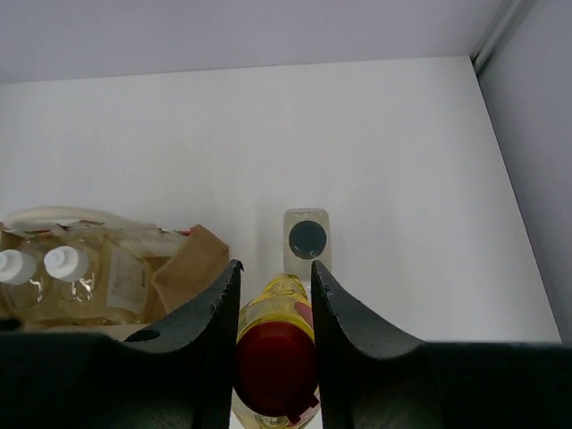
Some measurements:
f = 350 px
By my estimate, pixel (x=282, y=131) is 0.582 meters from the camera.
By my estimate, pixel (x=359, y=175) is 0.549 meters from the camera.
By my estimate, pixel (x=92, y=42) is 0.561 meters from the camera.
By my estimate, pixel (x=498, y=329) is 0.462 meters from the camera.
By my estimate, pixel (x=396, y=116) is 0.589 meters from the camera.
